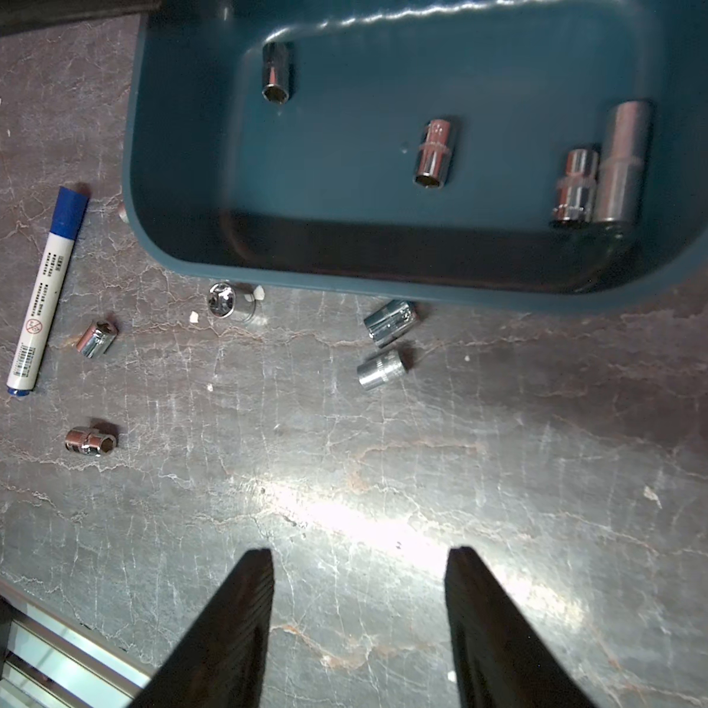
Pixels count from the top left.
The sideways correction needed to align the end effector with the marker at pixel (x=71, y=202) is 20 cm to the left.
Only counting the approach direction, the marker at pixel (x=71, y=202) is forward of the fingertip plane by 23 cm.
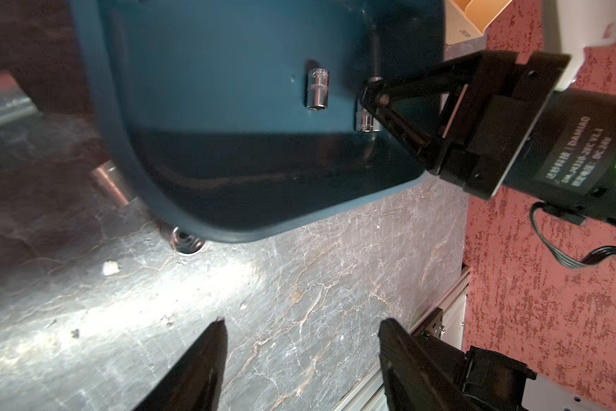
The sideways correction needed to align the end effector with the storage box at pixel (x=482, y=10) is 24 cm to the right.
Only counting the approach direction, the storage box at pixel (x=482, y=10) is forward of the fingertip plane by 33 cm.
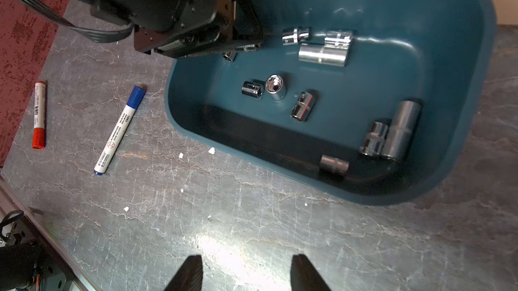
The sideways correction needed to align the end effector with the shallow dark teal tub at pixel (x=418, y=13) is 14 cm to the right.
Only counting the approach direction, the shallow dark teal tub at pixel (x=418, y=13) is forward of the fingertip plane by 14 cm.
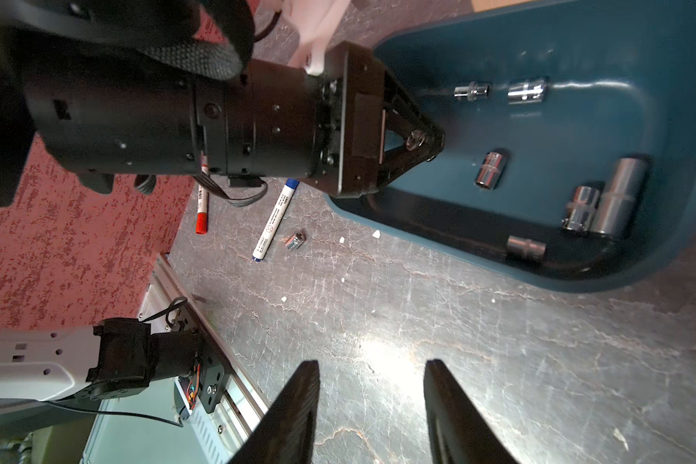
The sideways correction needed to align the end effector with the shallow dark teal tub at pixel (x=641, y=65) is 18 cm to the right.
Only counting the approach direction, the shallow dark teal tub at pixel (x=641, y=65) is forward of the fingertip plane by 13 cm.
